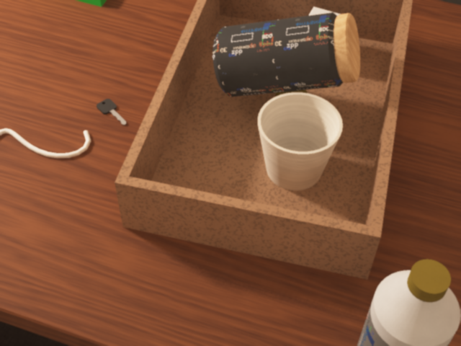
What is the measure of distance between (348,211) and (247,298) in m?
0.15

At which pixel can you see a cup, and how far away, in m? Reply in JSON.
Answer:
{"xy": [297, 132], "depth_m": 0.797}

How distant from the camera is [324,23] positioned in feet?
2.45

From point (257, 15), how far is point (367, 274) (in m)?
0.42

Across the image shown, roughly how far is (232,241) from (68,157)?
224mm

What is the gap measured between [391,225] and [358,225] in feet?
0.35

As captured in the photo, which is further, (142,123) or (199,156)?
(199,156)

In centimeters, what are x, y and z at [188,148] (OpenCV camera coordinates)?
(-4.9, -2.9, 81.4)

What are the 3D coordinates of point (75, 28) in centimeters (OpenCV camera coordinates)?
(-20.9, -19.6, 95.3)

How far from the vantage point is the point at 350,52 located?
747mm

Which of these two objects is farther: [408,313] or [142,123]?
[142,123]

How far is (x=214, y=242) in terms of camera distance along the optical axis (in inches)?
28.58

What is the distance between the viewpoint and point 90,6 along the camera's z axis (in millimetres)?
984

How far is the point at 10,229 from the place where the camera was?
742 mm

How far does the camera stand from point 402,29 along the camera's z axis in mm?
843

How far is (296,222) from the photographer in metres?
0.67

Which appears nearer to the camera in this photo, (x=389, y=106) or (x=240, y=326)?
(x=240, y=326)

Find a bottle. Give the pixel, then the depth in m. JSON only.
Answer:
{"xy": [413, 308], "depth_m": 0.539}

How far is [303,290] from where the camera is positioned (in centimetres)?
70.0
